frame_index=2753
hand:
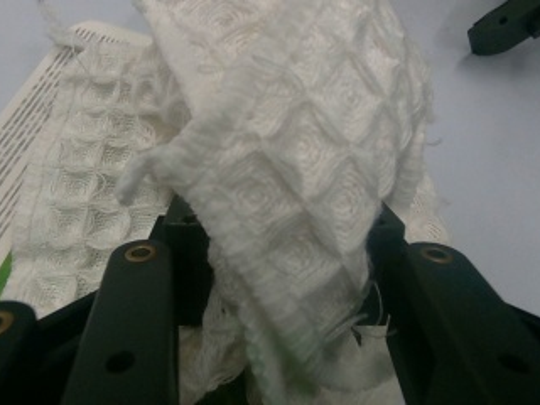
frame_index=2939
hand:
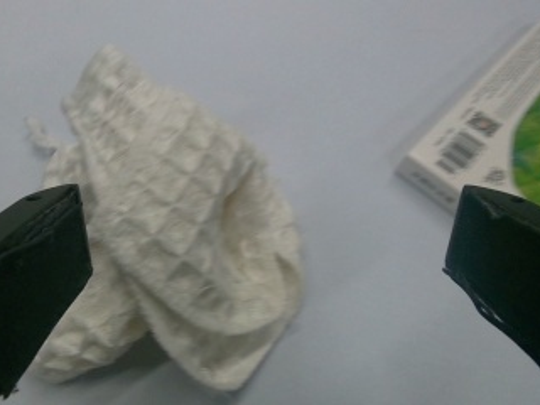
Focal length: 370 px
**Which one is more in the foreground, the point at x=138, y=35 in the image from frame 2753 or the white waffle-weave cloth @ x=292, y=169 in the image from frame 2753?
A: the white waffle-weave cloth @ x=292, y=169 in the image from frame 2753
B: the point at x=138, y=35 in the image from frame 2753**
A: the white waffle-weave cloth @ x=292, y=169 in the image from frame 2753

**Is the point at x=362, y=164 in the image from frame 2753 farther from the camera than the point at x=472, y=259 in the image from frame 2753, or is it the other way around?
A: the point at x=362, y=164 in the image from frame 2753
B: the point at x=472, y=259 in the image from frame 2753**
B: the point at x=472, y=259 in the image from frame 2753

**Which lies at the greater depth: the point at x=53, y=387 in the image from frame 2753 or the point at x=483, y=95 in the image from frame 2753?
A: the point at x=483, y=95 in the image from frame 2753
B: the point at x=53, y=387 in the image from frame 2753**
A: the point at x=483, y=95 in the image from frame 2753

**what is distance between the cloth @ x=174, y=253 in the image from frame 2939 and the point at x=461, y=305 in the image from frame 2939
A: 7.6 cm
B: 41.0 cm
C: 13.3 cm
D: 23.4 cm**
C: 13.3 cm

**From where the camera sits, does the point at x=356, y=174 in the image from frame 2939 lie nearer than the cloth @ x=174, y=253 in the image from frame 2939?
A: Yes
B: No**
B: No

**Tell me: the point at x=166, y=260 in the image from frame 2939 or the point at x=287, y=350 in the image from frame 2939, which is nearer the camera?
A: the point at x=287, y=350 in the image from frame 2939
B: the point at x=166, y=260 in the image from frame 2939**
B: the point at x=166, y=260 in the image from frame 2939

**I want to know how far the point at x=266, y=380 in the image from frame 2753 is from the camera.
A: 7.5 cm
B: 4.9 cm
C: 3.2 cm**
A: 7.5 cm

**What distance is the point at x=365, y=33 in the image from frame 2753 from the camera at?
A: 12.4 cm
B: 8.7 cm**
B: 8.7 cm

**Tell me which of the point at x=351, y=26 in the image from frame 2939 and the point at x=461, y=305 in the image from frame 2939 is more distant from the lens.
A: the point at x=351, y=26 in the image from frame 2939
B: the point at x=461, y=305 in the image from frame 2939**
A: the point at x=351, y=26 in the image from frame 2939

